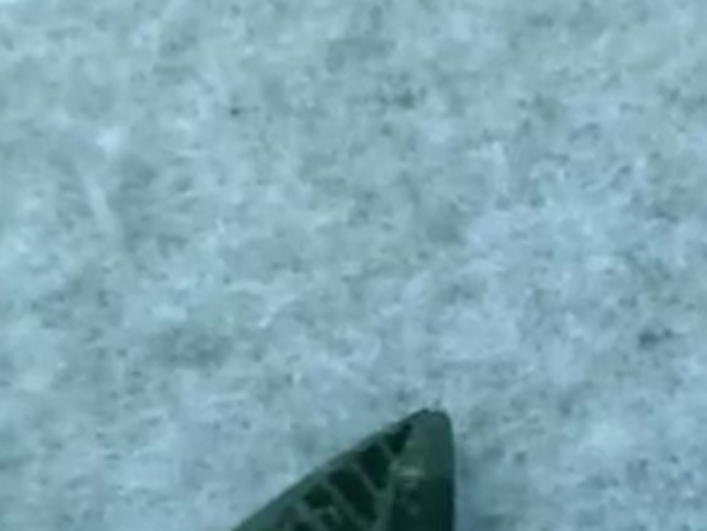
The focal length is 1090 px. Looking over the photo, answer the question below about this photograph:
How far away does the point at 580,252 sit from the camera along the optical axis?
119mm

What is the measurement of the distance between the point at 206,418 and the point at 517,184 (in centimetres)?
4.3

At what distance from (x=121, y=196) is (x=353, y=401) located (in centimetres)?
3.4

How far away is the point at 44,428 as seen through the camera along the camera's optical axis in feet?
0.42

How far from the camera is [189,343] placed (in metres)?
0.12

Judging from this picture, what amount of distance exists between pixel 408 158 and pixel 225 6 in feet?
0.09

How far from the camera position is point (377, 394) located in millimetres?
122

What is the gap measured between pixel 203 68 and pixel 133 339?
0.03 m

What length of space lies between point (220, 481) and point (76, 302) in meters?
0.03

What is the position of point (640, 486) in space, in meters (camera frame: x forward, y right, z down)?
(0.118, 0.032, 0.025)

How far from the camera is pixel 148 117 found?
0.13 meters

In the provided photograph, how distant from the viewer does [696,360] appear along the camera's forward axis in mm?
117

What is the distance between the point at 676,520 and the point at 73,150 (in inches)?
3.07

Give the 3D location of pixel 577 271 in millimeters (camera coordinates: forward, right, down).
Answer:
(119, 25, 1)

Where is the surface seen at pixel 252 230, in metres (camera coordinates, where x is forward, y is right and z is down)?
(0.124, -0.011, -0.004)

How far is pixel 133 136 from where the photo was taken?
0.413 feet

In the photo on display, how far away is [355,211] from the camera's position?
0.12 meters

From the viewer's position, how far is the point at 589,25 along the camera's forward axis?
119 mm
